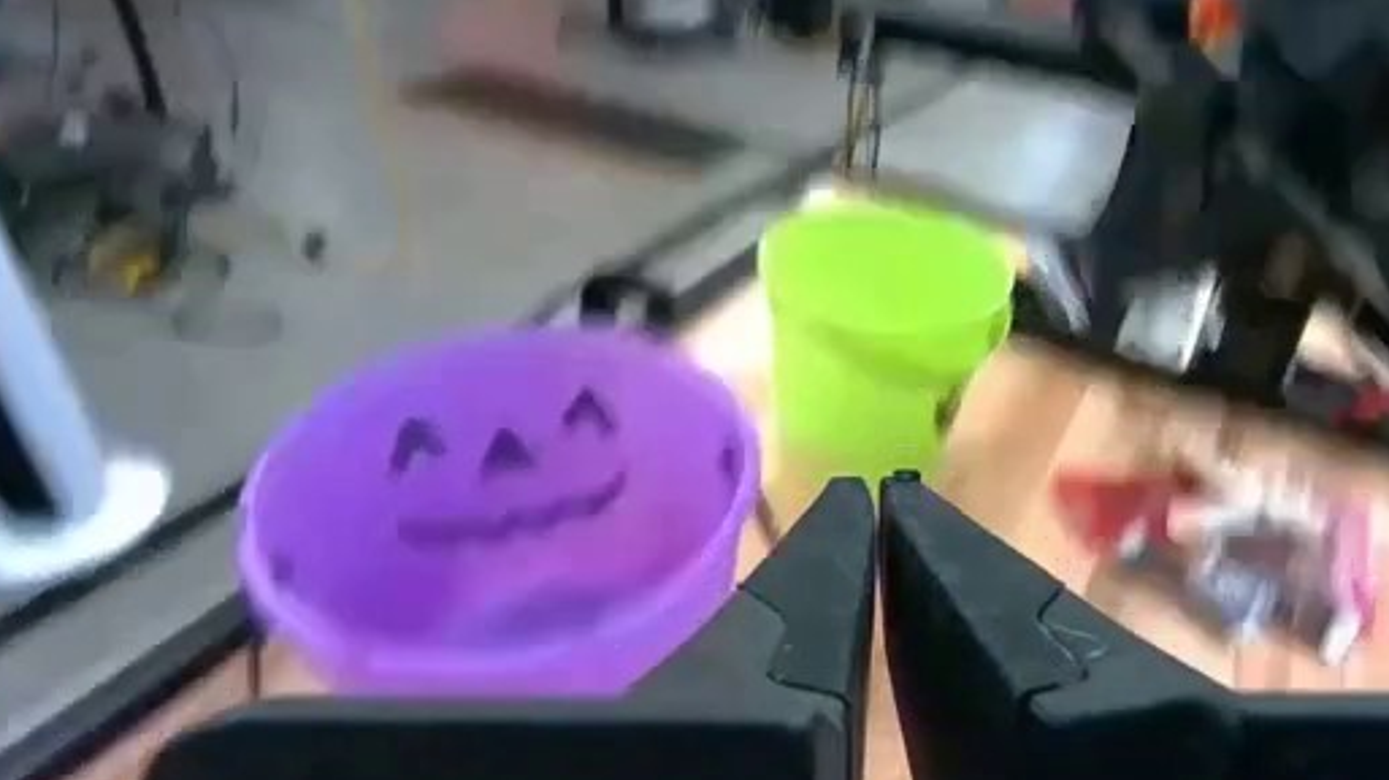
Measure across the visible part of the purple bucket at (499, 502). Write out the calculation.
Real size ≈ 16.2 cm
Edges: (239, 511), (751, 511)
Size in pixels = 751 - 239 = 512 px
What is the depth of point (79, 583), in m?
1.444
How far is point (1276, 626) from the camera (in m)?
0.440
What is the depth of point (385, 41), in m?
4.132
